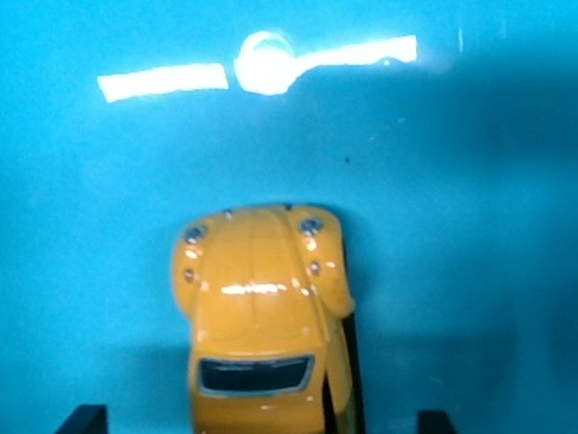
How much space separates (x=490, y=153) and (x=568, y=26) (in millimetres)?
37

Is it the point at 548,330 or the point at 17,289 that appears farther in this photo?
the point at 17,289

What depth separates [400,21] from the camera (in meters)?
0.155

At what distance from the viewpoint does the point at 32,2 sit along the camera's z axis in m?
0.171

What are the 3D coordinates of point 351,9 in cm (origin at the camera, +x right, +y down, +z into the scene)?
(1.7, -5.5, 15.6)

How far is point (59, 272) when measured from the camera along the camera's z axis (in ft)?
0.616

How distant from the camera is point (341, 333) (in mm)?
152

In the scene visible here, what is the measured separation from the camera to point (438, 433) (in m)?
0.135

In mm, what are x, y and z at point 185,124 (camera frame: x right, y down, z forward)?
(-30, -27, 171)

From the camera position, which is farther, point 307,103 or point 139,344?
point 139,344

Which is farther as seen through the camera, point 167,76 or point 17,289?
point 17,289

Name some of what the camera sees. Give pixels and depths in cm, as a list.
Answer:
- yellow beetle car (270, 380): 14.0 cm

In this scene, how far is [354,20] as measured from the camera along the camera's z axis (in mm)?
157

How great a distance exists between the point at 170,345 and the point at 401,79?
0.107 metres

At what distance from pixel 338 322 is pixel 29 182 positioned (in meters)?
0.106

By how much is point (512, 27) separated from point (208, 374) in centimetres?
11.7

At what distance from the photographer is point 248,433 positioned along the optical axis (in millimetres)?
139

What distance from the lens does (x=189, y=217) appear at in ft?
0.578
